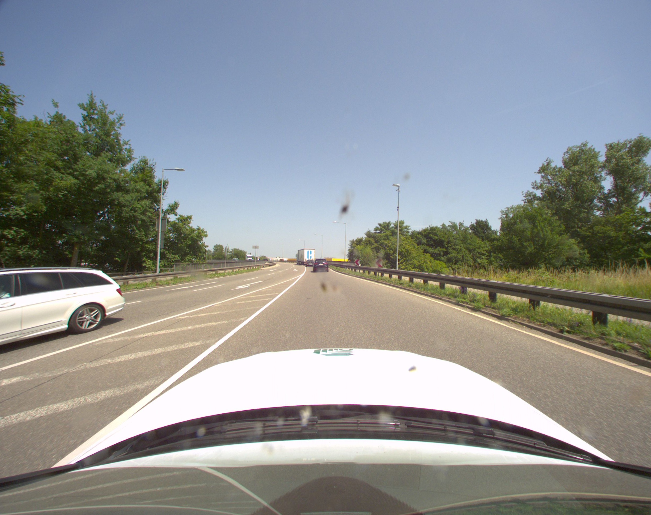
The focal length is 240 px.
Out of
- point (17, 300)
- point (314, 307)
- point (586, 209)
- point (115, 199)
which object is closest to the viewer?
point (17, 300)

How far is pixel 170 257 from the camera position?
23.0 m

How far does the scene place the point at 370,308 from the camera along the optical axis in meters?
7.28

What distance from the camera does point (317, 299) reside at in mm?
9193

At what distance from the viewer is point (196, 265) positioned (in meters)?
24.6

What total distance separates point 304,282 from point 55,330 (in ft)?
40.4

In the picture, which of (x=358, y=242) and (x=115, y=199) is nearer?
(x=115, y=199)

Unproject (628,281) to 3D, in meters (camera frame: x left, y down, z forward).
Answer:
(-12.47, 1.05, 10.19)

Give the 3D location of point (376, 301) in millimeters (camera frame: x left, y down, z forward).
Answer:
(-1606, 1564, 8458)

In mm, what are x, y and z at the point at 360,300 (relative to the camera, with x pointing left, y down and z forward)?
(-1071, 1573, 8661)

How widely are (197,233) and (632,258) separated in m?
55.5

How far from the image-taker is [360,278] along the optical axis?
18.6 meters

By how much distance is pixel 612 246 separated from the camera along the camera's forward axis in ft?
118

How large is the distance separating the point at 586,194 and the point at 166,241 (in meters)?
60.7

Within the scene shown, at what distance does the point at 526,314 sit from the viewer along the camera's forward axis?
5.75 meters

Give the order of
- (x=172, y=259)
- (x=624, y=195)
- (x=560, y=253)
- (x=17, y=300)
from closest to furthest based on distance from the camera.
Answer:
(x=17, y=300), (x=172, y=259), (x=560, y=253), (x=624, y=195)

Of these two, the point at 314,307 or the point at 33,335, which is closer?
the point at 33,335

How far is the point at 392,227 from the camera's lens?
4692 cm

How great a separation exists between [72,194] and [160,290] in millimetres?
6795

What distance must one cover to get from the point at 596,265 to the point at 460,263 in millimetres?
18834

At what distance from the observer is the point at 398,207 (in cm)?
2242

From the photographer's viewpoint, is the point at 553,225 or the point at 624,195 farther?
the point at 624,195

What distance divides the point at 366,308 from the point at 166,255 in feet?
75.3
